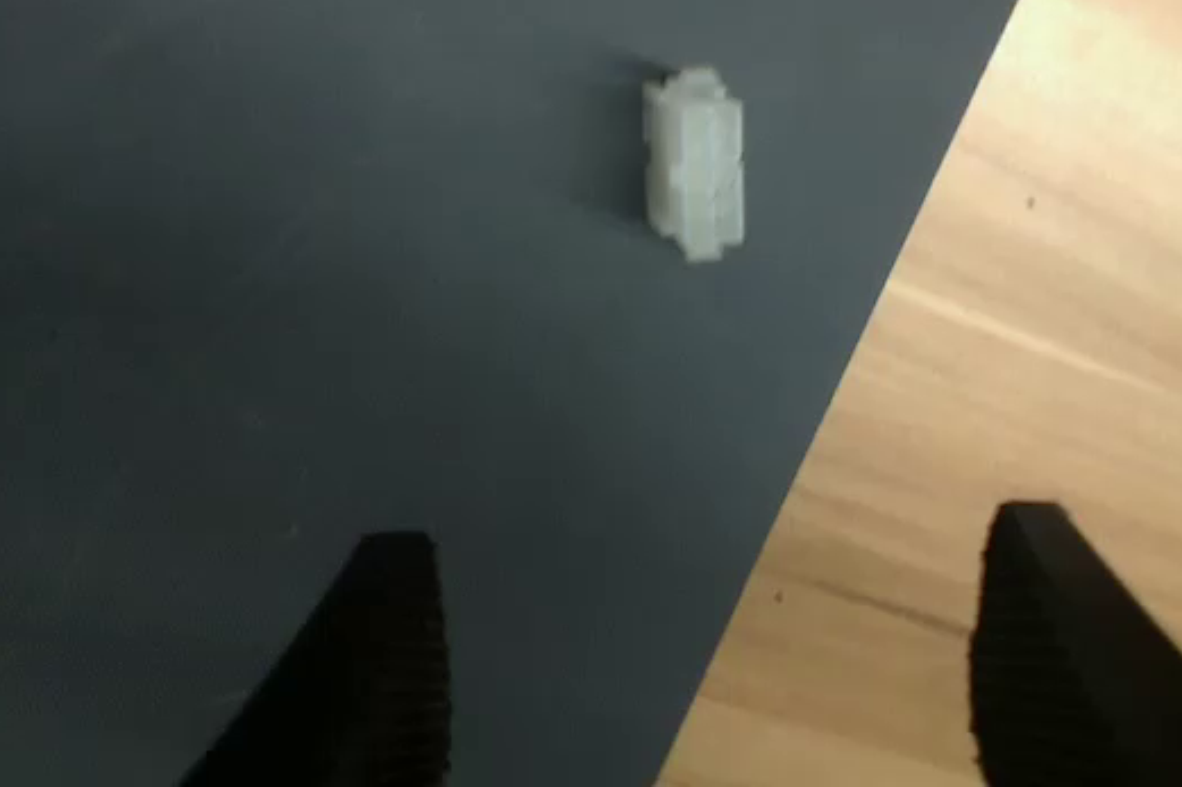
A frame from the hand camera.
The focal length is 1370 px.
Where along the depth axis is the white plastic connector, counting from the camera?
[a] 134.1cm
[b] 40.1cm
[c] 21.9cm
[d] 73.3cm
[c] 21.9cm

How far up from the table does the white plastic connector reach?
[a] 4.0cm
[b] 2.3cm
[b] 2.3cm

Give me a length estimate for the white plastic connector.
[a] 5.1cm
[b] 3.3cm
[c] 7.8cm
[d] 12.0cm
[b] 3.3cm

